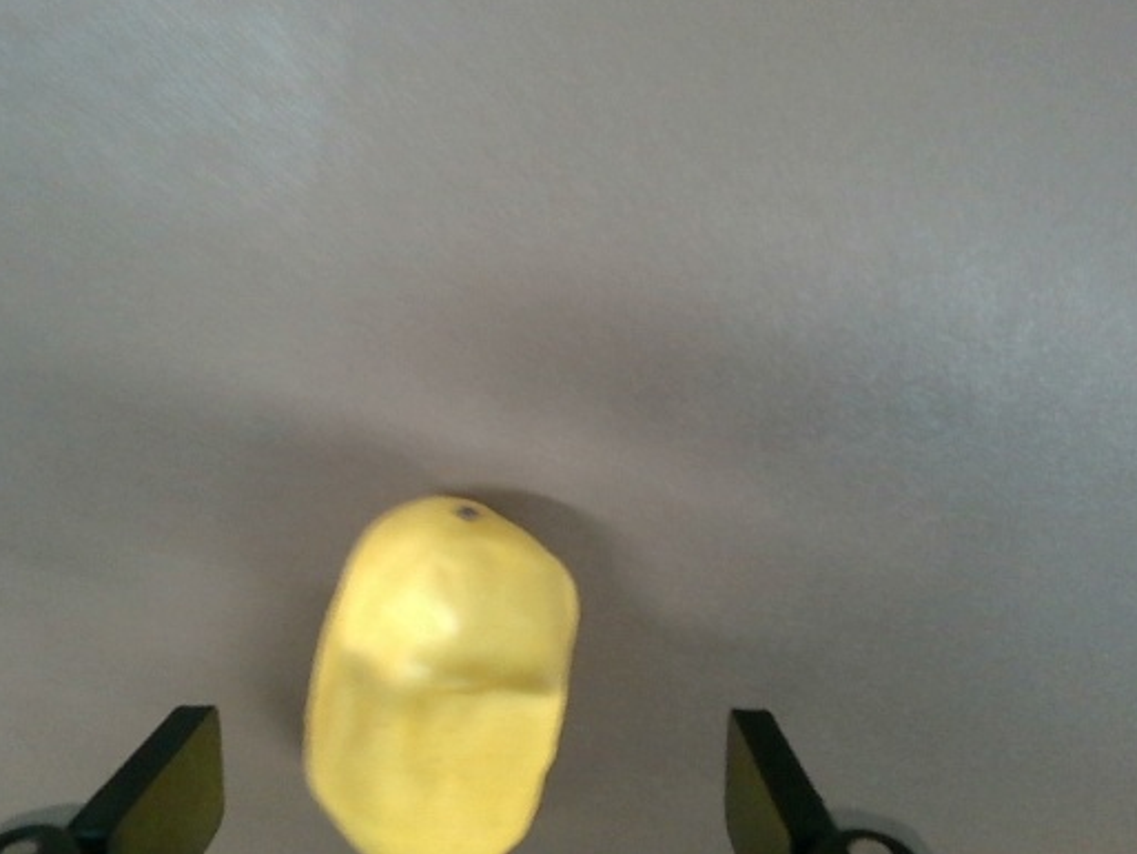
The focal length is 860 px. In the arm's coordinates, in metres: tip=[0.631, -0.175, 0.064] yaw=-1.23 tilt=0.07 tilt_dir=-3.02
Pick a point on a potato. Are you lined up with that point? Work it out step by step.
Potato: at (446, 675)
Where the gripper would land: (475, 764)
Gap right in the image ≈ -0.004 m
Gap up in the image ≈ 0.021 m
Image right, in the arm's axes = (cos(yaw), sin(yaw)) = (cos(-1.23), sin(-1.23)) = (0.334, -0.942)
Image up, in the arm's axes = (-sin(yaw), cos(yaw)) = (0.942, 0.334)
Move = gap right × image right + gap up × image up = -0.004 × (0.334, -0.942) + 0.021 × (0.942, 0.334) = (0.018, 0.011) m
Goal = tip + move = (0.631, -0.175) + (0.018, 0.011) = (0.649, -0.164) m
Length of the move = √(0.018² + 0.011²) = 0.021 m
Lined up (within 0.02 m)? 0.021 ≥ 0.02, so no
